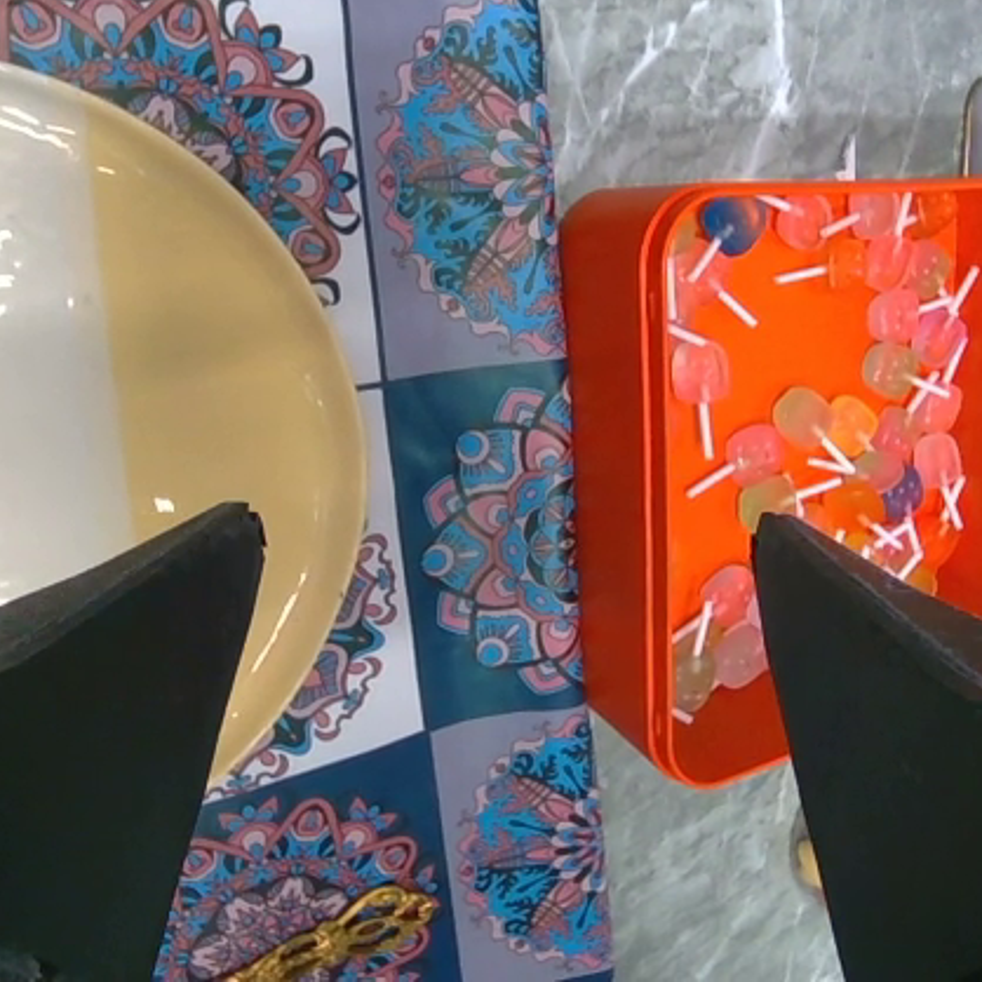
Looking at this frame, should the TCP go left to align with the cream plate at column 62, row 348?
yes
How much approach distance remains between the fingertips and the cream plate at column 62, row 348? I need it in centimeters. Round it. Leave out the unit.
7
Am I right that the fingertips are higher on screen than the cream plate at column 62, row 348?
no
